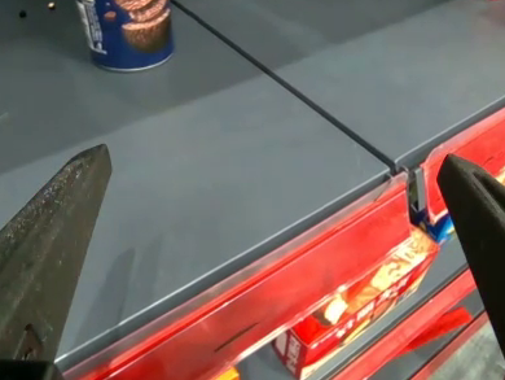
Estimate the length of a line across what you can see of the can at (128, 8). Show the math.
True span ~ 6.4 cm
Endpoints: (78, 11), (170, 6)
Span in the image = sqrt((170 - 78)**2 + (11 - 6)**2) = 92 px
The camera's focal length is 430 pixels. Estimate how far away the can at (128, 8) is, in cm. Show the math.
Distance from the camera = focal length * true span / span in the image = 430 * 6.4 / 92 = 29.9 cm
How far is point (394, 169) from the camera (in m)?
0.255
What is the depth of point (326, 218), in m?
0.214
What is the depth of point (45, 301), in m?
0.088
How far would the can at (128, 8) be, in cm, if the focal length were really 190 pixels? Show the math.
Distance from the camera = focal length * true span / span in the image = 190 * 6.4 / 92 = 13.2 cm
